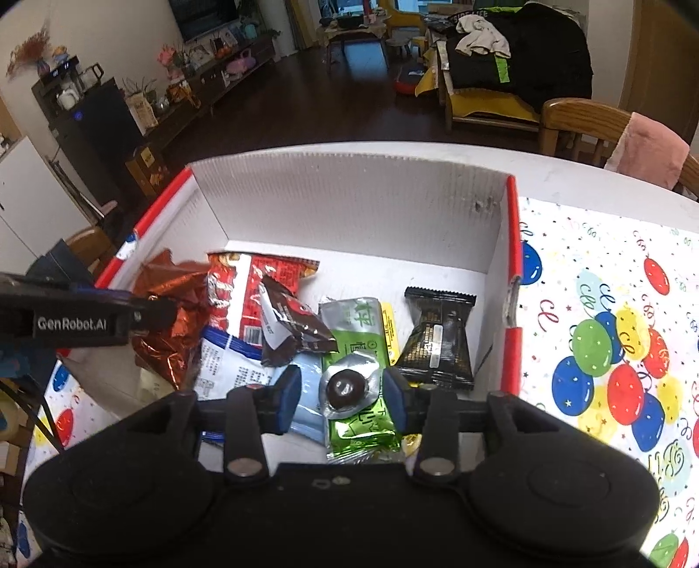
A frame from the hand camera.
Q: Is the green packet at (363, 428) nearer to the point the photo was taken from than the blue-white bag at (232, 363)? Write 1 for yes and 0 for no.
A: 1
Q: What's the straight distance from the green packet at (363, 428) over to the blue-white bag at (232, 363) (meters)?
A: ~0.103 m
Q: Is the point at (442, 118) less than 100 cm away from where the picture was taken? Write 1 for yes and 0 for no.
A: 0
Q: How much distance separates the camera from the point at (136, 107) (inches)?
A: ~68.2 in
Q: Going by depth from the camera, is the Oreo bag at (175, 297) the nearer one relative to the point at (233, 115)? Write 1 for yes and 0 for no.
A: 1
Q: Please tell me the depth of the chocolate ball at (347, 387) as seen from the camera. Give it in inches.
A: ~7.6 in
